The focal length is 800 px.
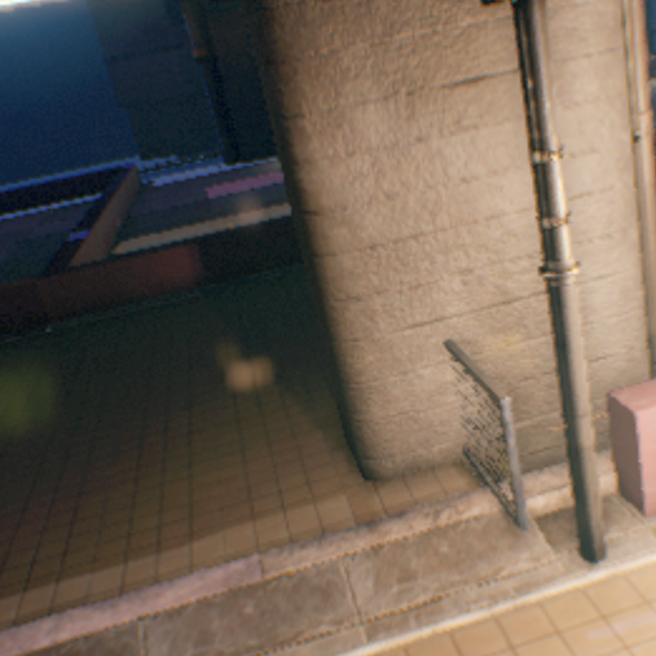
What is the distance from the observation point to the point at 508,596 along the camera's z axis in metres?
5.90

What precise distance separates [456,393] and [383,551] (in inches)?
66.8

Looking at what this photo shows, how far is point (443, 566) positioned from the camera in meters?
6.24

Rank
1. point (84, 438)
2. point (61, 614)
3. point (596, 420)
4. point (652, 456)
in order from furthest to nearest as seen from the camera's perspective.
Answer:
point (84, 438) → point (596, 420) → point (61, 614) → point (652, 456)

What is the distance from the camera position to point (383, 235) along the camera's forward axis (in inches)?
271

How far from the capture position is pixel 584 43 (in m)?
6.69

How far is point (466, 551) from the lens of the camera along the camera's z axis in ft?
20.7

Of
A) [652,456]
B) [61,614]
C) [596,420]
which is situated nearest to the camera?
[652,456]

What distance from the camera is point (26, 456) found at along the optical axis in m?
10.2

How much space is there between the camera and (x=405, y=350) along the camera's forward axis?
721 centimetres

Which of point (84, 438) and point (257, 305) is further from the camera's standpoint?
point (257, 305)

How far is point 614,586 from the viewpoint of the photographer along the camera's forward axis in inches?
226

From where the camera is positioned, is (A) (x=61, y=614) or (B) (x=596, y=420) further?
(B) (x=596, y=420)

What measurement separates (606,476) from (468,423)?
1291 millimetres

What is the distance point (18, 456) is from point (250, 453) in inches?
128

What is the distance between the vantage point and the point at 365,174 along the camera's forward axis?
672cm

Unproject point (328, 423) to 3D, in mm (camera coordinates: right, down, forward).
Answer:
(36, 1099, 9100)

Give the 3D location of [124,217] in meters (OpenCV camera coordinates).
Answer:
(-6.54, -3.56, 27.27)

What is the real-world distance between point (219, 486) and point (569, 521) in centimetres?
356

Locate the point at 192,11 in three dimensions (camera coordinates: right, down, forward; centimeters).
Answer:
(-550, -1317, 3485)

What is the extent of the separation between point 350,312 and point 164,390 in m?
4.95

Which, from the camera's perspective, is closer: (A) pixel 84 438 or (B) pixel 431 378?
(B) pixel 431 378

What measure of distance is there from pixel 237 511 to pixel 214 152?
41.8m
